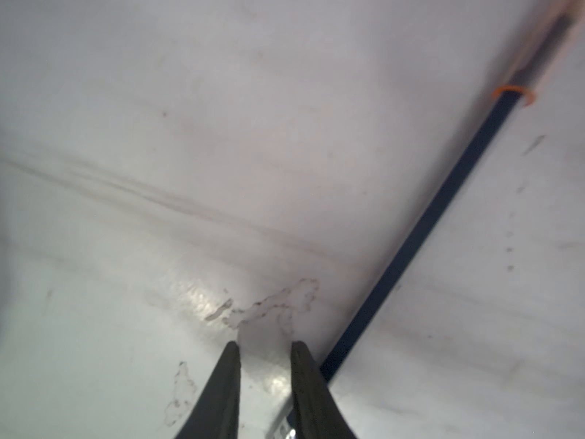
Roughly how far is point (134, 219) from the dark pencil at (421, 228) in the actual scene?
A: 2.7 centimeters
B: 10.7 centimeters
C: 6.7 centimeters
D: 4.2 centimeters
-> B
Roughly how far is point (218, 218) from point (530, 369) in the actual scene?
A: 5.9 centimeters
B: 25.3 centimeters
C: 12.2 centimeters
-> C
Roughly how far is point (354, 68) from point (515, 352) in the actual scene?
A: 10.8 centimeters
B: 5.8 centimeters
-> A
